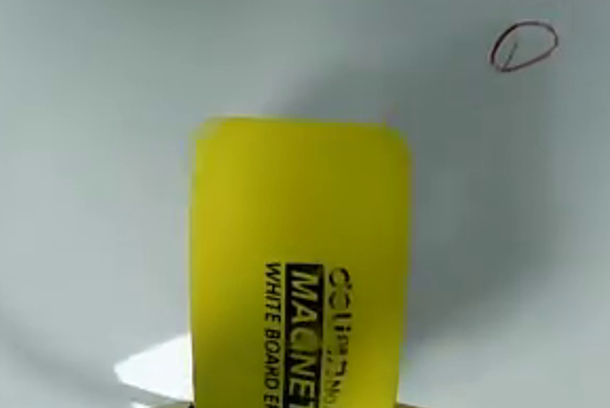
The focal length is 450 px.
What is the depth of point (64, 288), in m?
0.169
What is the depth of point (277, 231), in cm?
8.9
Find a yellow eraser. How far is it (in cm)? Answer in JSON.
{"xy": [296, 197], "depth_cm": 9.0}
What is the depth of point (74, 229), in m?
0.170
